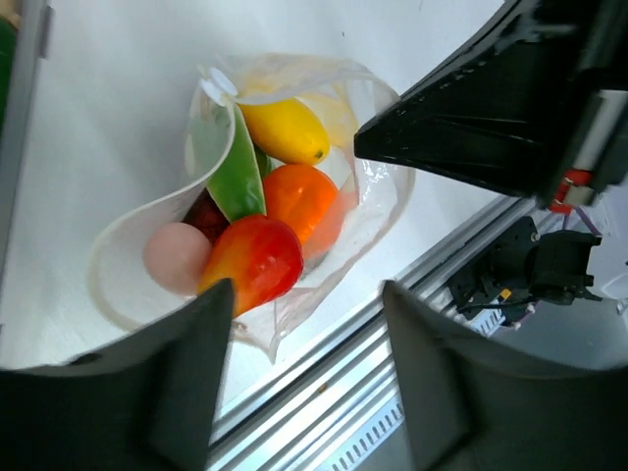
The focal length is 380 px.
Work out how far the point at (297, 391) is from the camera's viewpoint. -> 0.435 m
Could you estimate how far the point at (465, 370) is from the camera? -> 0.068 m
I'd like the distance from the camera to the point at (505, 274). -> 0.537 m
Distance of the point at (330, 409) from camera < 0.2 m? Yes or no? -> No
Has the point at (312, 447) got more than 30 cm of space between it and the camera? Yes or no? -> Yes
